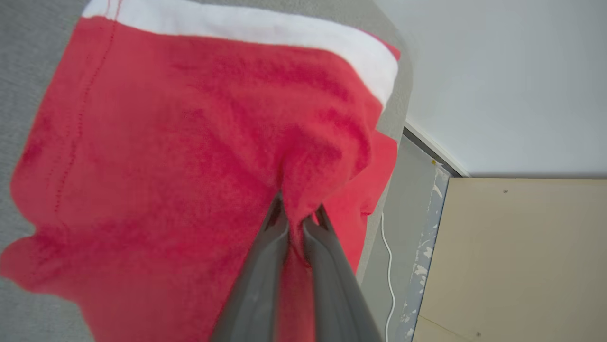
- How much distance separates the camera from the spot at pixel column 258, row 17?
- It's 192 mm away.
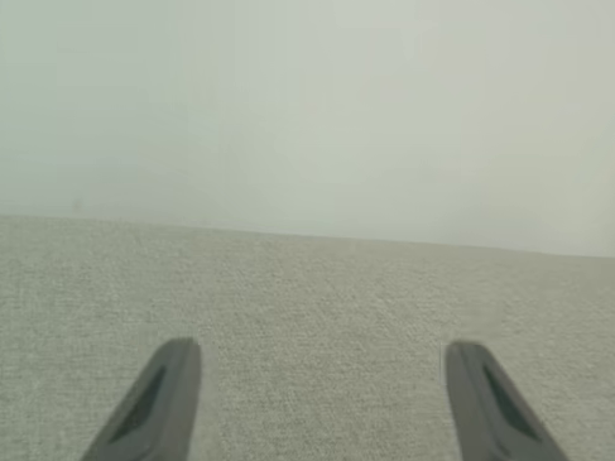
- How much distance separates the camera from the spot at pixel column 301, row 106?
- It's 531 mm away.
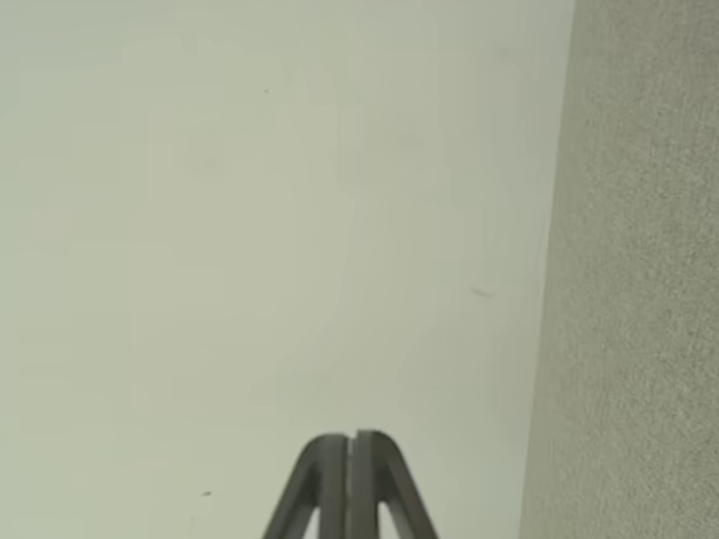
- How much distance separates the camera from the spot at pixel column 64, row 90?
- It's 486 mm away.
